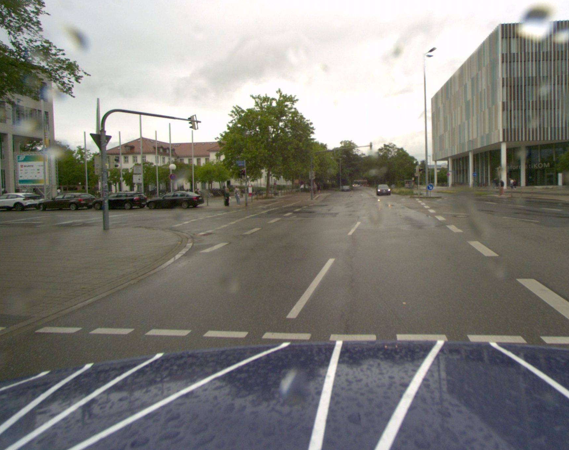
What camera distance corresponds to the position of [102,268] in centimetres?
768

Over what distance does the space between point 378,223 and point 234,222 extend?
23.1 feet

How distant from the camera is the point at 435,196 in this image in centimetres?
2661

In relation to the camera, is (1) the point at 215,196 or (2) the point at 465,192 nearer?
(2) the point at 465,192

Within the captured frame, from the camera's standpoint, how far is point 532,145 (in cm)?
4862

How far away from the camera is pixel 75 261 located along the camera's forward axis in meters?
8.51

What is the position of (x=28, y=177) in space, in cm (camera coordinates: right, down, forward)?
(-2467, -504, 3458)

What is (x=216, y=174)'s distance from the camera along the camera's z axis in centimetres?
4907

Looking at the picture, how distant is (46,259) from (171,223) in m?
7.54

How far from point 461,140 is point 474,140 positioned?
7.19 metres

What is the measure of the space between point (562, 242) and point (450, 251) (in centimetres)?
291

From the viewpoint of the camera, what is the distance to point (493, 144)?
47226 millimetres

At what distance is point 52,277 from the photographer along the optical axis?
705 centimetres

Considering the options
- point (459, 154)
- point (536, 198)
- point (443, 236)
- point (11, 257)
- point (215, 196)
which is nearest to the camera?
point (443, 236)

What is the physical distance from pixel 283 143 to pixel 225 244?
76.3 ft

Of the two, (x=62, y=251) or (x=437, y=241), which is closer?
(x=437, y=241)

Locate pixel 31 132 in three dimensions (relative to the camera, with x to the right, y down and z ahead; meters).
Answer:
(-34.31, -13.21, 47.68)

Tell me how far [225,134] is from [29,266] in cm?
2695

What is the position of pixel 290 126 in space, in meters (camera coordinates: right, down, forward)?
(0.82, -10.48, 31.49)

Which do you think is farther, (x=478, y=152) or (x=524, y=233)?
(x=478, y=152)

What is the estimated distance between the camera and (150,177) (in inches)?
2312

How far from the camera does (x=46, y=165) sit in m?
33.9

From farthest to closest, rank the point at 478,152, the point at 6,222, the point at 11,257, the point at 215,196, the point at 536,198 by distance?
the point at 478,152, the point at 215,196, the point at 536,198, the point at 6,222, the point at 11,257
